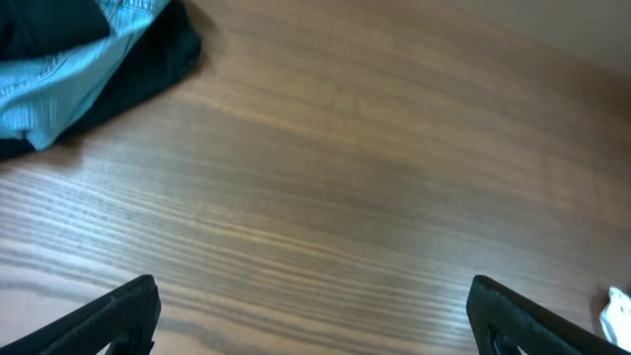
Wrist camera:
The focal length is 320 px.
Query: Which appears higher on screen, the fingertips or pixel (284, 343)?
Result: The fingertips.
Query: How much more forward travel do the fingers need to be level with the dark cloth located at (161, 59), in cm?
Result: 31.7 cm.
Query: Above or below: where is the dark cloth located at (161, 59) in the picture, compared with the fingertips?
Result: Above.
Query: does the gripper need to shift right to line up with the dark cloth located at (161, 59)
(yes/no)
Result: No.
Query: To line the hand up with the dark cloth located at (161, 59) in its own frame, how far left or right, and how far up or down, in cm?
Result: Left 17.8 cm; up 3.4 cm.
